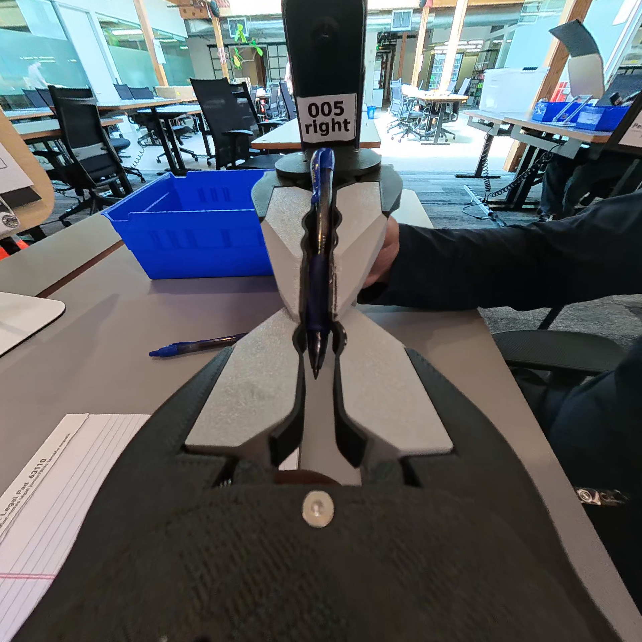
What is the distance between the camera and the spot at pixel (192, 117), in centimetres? ~497.6 cm
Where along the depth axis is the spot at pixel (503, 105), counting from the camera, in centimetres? ~283.9 cm
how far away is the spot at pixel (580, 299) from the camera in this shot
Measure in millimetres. ~313 mm
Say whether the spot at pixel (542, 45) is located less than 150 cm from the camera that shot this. No
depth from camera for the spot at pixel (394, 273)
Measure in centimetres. ~28.7 cm
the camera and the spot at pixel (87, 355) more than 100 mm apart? Yes
